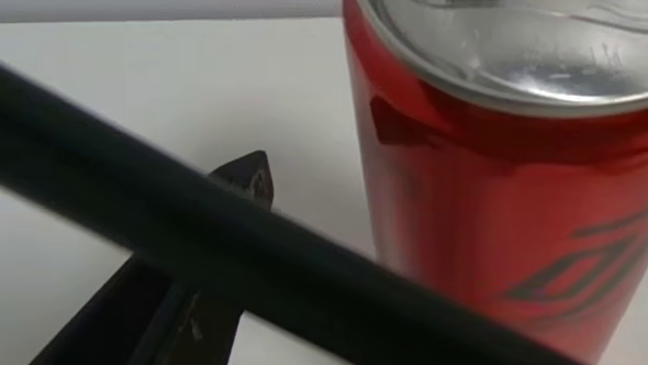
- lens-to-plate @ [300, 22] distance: can't see any plate
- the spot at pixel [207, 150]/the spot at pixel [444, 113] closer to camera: the spot at pixel [444, 113]
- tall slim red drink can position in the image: [540, 152]
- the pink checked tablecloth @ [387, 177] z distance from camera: pink checked tablecloth not found
